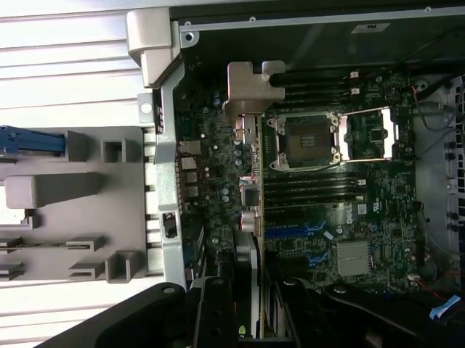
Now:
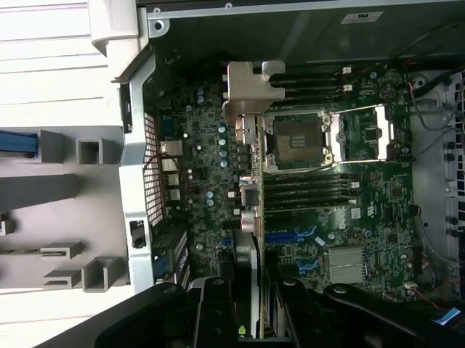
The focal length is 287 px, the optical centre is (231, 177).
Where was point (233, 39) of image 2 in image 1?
[251, 47]
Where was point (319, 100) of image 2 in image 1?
[328, 102]
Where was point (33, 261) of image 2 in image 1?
[58, 254]
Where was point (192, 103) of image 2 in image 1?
[208, 105]
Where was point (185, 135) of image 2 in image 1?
[202, 136]
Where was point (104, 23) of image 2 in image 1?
[141, 35]
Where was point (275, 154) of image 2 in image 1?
[286, 153]
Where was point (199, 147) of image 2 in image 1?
[215, 147]
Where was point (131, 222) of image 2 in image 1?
[163, 215]
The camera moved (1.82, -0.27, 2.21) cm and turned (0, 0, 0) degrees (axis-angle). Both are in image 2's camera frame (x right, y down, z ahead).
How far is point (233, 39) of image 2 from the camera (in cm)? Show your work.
In image 1: (251, 47)
Lens distortion: small
Without the rotation = (251, 47) rotated by (0, 0, 0) degrees = (251, 47)
Parallax in x = 251 - 233 = 18 px
Pixels from centre = 251 - 231 = 20 px
Depth = (focal length * move right - pixels from centre * move ahead) / parallax = (287 * 1.82 - 20 * 2.21) / 18 = (522.34 - 44.2) / 18 = 478.14 / 18 = 26.6 cm
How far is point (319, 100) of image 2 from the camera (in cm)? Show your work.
In image 1: (328, 102)
Lens distortion: small
Without the rotation = (328, 102) rotated by (0, 0, 0) degrees = (328, 102)
Parallax in x = 328 - 319 = 9 px, too small to triangulate
Estimated depth: about 34.6 cm
